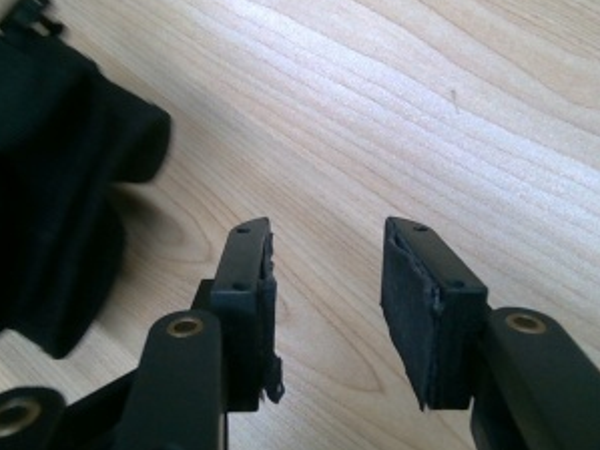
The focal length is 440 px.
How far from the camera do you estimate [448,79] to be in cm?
16.6

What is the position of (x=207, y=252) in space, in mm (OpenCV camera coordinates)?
(-35, 10, 165)

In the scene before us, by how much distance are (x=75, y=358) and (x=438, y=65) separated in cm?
17.8

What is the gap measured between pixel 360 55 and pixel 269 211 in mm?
71

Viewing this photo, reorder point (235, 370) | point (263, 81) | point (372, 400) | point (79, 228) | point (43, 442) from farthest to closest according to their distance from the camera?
point (263, 81)
point (372, 400)
point (79, 228)
point (235, 370)
point (43, 442)

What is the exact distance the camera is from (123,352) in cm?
16.2

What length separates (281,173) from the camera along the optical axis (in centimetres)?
16.7

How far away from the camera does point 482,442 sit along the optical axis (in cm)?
7.0

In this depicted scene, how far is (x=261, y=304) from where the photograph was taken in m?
0.076

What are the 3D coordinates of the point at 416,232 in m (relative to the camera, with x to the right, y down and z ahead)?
(0.024, 0.001, 0.092)

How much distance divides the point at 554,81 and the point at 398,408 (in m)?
0.130

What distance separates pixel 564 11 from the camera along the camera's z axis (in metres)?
0.165

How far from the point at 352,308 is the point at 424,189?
50 millimetres

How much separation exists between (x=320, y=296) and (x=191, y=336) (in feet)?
0.310

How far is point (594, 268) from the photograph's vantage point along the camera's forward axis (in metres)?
0.149

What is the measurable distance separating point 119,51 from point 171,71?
0.027 metres

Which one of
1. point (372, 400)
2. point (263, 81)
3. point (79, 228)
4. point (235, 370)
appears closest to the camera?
point (235, 370)

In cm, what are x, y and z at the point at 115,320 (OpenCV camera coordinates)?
(-7.1, 3.6, 16.5)

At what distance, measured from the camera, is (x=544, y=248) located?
0.152 meters

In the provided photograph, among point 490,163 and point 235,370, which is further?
point 490,163

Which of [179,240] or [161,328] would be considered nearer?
[161,328]

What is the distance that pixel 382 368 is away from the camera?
0.151 meters
